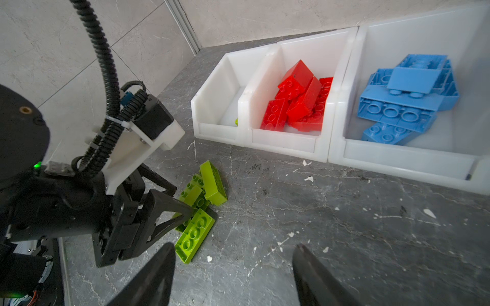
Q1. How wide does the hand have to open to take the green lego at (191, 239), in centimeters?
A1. about 3.2cm

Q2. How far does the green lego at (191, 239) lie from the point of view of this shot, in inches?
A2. about 9.7in

